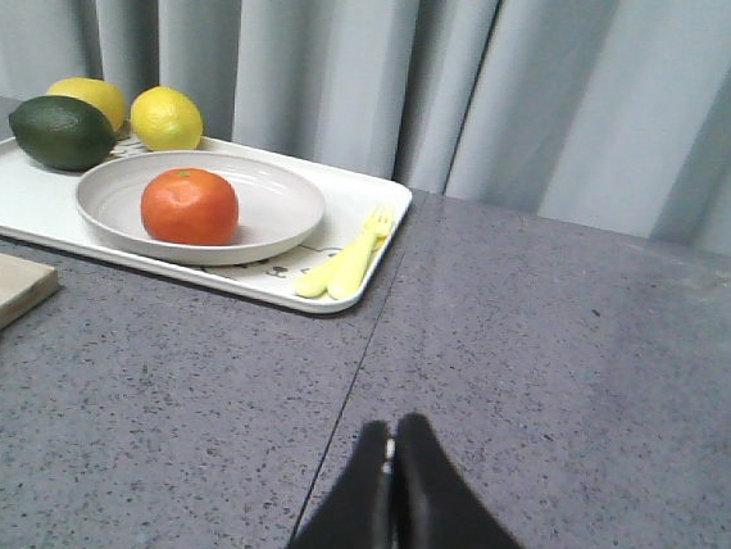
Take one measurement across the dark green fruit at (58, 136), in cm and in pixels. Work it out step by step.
Real size ≈ 6.5 cm
Edges: (45, 164), (77, 99)
Size in pixels = √((77 − 45)² + (164 − 99)²) = 72 px
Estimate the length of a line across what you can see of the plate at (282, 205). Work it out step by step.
Real size ≈ 19.5 cm
Edges: (78, 207), (325, 207)
Size in pixels = 325 − 78 = 247 px
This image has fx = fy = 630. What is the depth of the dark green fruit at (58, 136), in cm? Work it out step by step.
Distance = focal length × real size ÷ size in pixels = 630 × 6.5 ÷ 72 = 56.9 cm
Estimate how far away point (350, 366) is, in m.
0.409
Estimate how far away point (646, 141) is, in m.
0.647
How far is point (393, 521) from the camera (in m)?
0.086
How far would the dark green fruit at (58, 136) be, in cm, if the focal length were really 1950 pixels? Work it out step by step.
Distance = focal length × real size ÷ size in pixels = 1950 × 6.5 ÷ 72 = 176.0 cm
